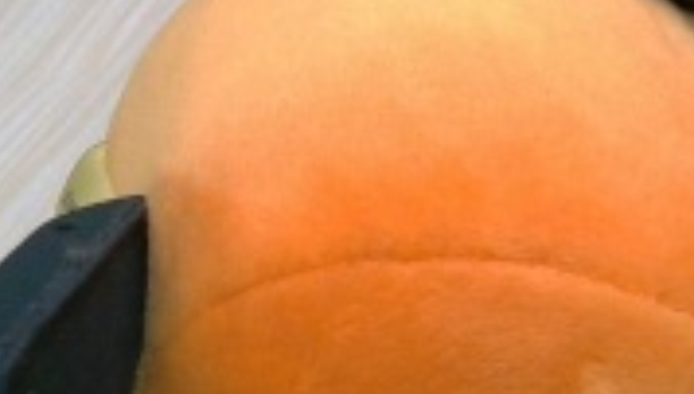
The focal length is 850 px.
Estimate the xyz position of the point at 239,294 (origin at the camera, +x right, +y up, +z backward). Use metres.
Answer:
(-0.010, -0.009, -0.080)

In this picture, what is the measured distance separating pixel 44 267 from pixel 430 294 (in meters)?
0.03

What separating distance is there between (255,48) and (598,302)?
1.63 inches

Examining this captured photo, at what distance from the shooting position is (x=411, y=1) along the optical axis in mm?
83

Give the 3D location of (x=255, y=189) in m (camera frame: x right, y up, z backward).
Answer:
(-0.009, 0.001, -0.081)

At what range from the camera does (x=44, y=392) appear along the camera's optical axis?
0.07 m

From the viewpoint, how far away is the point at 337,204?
77 mm

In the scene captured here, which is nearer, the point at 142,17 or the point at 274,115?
the point at 274,115

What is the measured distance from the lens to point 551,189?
7.5 centimetres

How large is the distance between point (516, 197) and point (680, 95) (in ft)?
0.07

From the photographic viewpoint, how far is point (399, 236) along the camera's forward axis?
75 millimetres

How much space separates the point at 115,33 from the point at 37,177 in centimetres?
6.5

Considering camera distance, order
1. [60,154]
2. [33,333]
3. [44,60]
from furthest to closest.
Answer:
[44,60] → [60,154] → [33,333]

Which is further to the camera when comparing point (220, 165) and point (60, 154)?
point (60, 154)

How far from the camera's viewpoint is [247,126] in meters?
0.08

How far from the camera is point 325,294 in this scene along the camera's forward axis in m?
0.08

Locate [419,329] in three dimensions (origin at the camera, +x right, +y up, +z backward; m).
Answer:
(0.006, -0.012, -0.074)

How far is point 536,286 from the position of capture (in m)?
0.07

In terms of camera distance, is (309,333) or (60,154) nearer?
(309,333)

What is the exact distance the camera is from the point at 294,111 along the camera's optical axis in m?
0.08

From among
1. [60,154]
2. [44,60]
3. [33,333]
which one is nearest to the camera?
[33,333]
